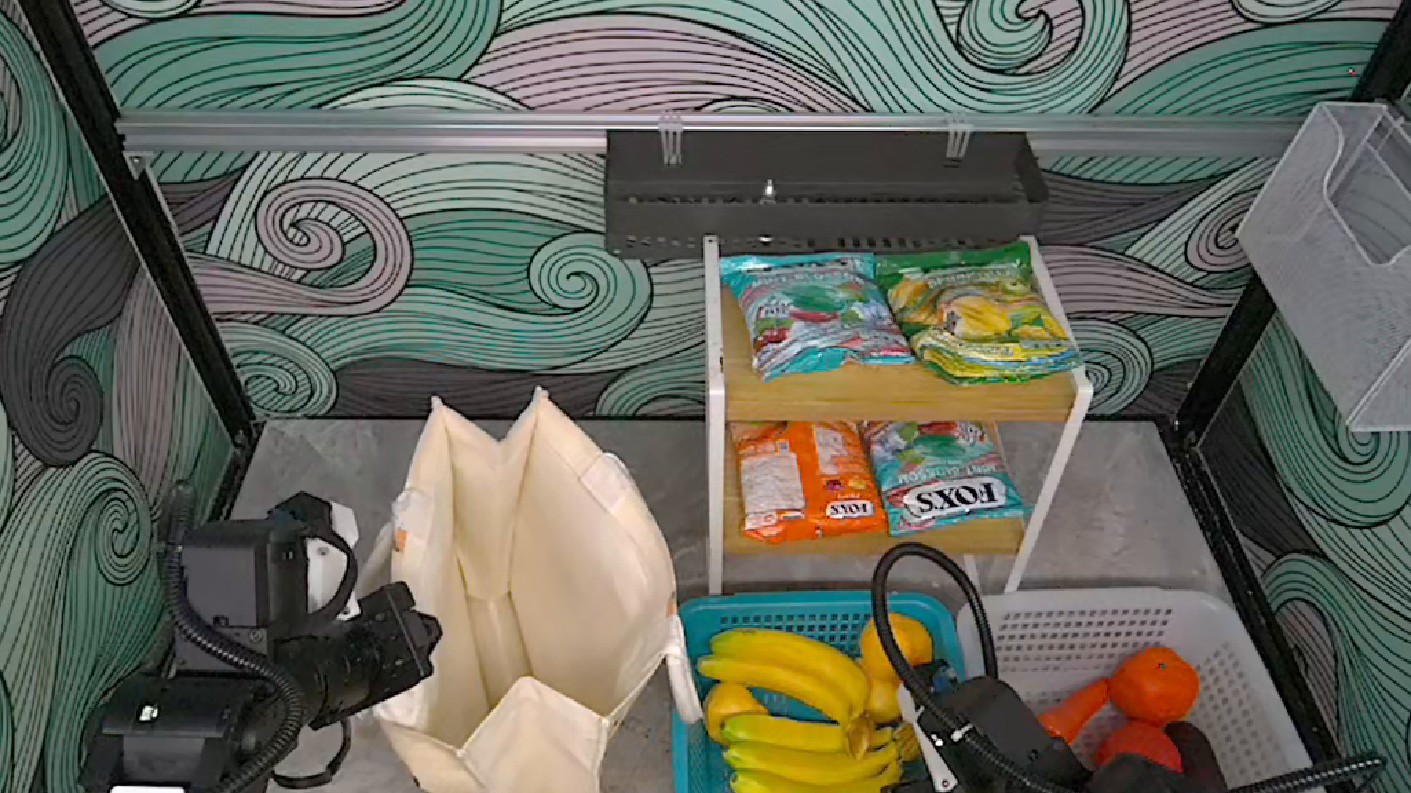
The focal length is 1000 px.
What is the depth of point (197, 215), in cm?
105.9
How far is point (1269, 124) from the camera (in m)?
0.966
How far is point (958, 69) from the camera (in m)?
0.941
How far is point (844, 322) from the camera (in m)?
0.788
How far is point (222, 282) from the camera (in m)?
1.124
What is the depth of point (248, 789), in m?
0.463
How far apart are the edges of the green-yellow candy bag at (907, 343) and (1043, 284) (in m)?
0.137
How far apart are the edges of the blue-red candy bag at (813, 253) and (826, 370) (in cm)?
12.6
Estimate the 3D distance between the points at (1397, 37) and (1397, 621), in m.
0.531
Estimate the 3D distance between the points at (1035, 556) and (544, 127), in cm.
61.8
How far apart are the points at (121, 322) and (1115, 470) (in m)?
1.114
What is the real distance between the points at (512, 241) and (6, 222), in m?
0.462
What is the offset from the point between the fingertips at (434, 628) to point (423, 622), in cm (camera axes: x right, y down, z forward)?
-0.3, -0.6, -1.9
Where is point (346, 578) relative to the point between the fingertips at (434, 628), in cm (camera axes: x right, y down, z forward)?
-2.3, -4.7, -13.2
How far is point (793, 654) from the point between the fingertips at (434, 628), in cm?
35.7
